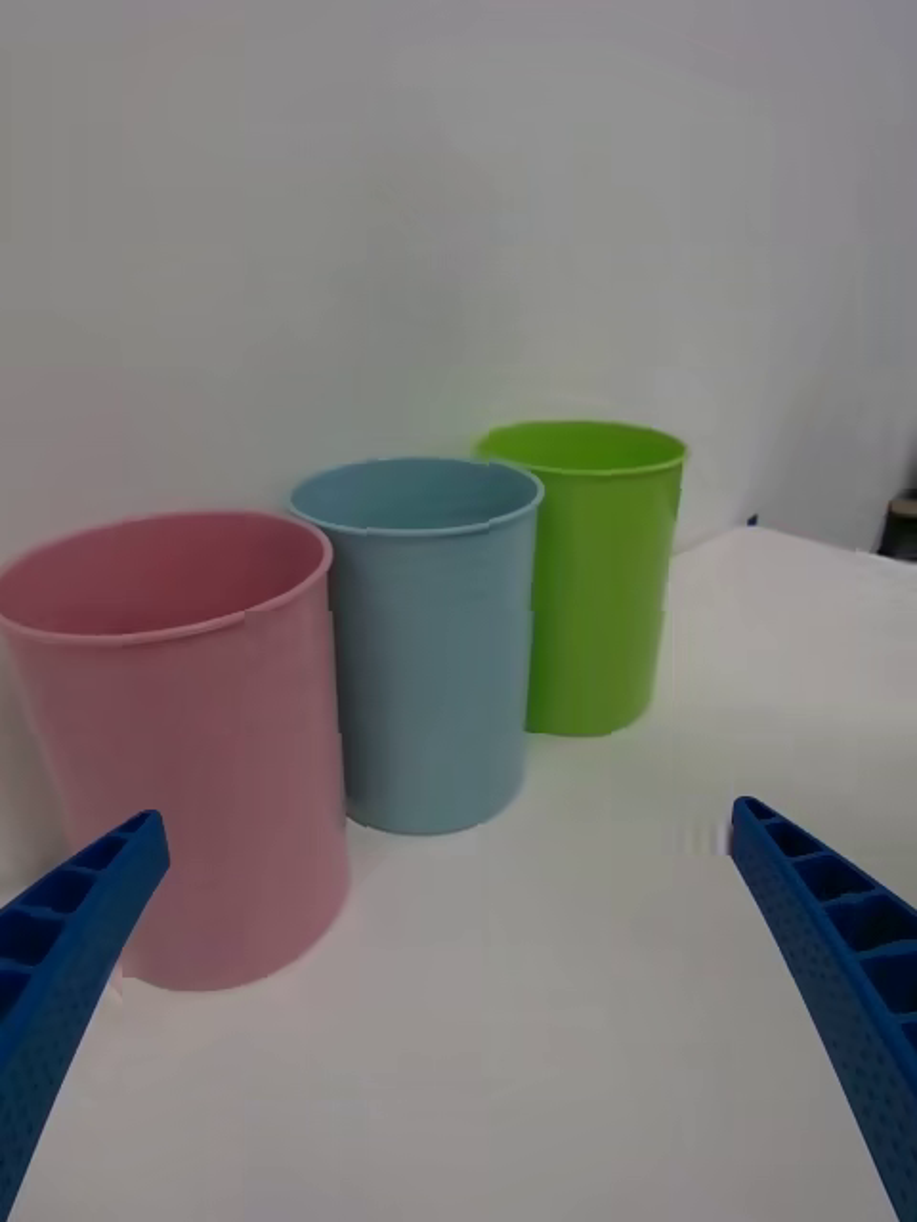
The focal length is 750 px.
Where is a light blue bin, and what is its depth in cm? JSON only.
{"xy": [430, 592], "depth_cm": 43.3}
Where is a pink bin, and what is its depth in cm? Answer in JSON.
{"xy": [211, 676], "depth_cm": 32.9}
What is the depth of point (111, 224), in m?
0.389
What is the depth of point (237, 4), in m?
0.397
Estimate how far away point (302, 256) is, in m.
0.466
